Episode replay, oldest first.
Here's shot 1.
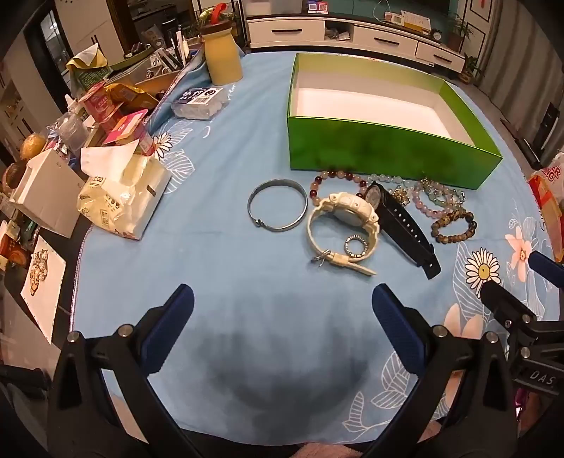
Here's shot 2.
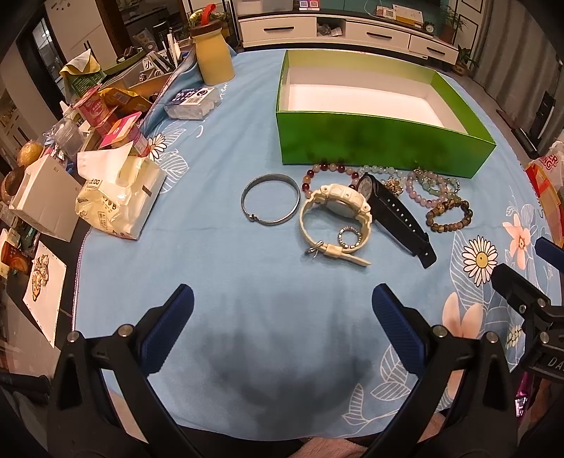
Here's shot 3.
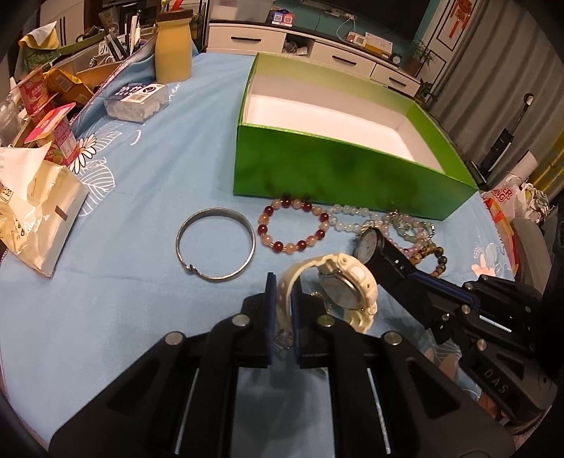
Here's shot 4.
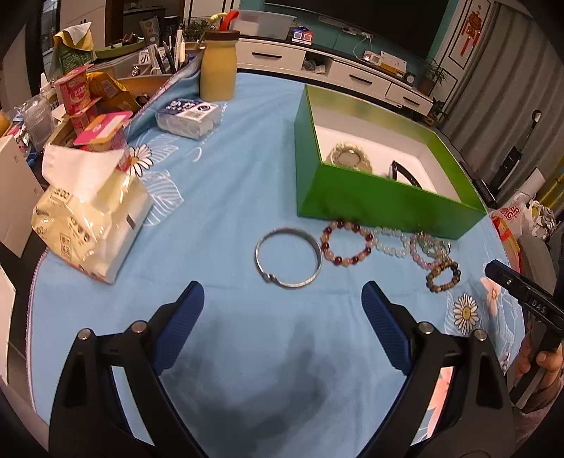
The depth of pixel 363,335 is 17 centimetres.
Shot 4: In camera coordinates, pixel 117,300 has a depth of 14 centimetres.
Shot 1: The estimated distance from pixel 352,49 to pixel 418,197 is 189 centimetres.
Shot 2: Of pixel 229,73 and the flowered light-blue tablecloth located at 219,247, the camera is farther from pixel 229,73.
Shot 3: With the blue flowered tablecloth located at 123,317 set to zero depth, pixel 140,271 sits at 2 centimetres.
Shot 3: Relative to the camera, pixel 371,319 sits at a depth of 12 centimetres.
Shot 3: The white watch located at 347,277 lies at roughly 12 centimetres from the camera.
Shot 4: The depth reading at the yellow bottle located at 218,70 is 30 centimetres.
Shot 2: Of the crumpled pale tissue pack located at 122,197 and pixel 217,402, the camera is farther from the crumpled pale tissue pack located at 122,197.
